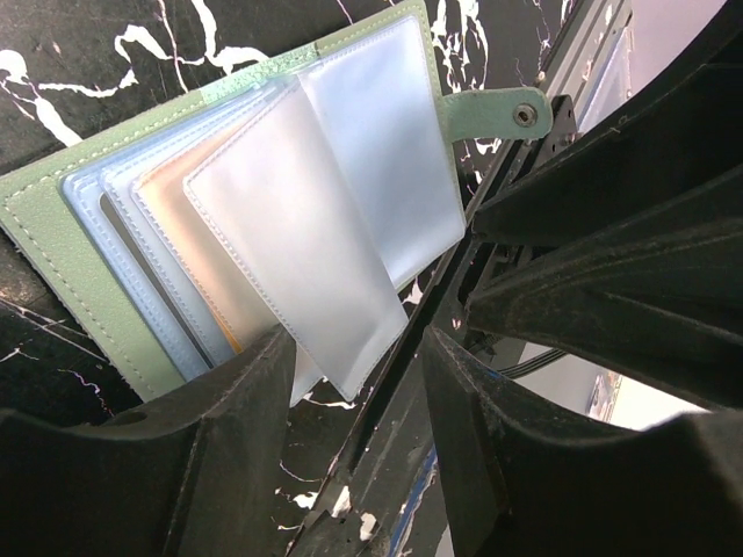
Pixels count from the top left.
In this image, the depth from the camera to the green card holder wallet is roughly 6.4 inches.
